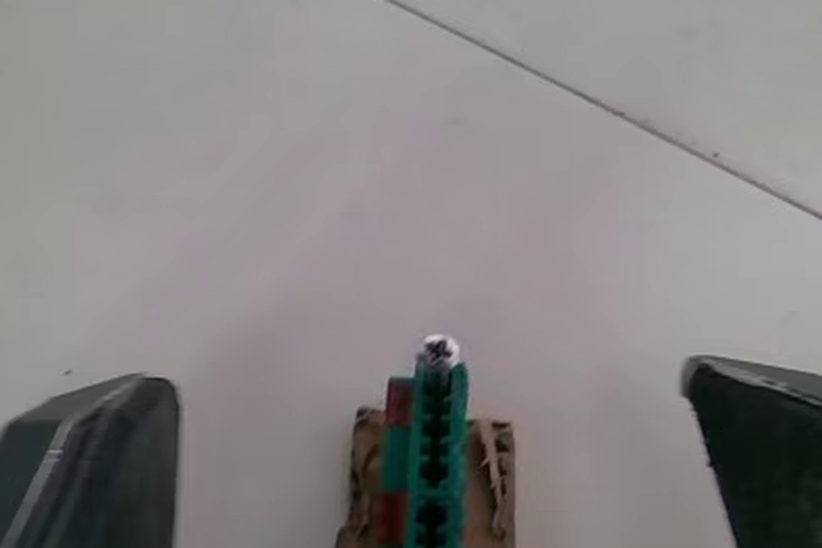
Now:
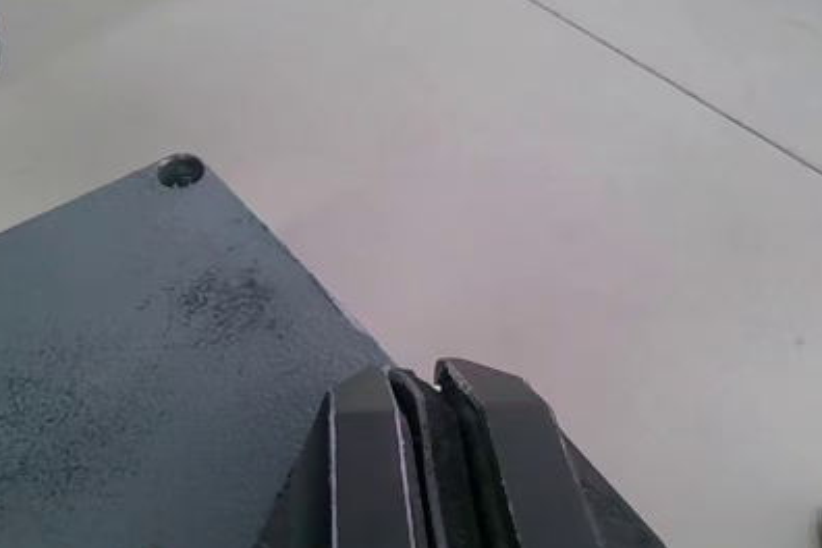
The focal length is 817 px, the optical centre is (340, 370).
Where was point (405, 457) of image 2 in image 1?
on the gripper
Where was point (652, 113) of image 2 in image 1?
out of view
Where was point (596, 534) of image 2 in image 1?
on the gripper
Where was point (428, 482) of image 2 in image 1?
on the gripper
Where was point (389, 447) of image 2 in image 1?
on the gripper
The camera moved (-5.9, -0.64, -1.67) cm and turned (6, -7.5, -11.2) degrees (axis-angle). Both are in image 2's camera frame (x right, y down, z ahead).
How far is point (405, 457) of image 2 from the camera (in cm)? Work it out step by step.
Match in image 1: it moves with the camera, so can't triangulate
Depth ≈ 7.3 cm
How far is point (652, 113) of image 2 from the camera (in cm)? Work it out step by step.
Match in image 1: out of view, so can't triangulate
Depth ≈ 24.2 cm
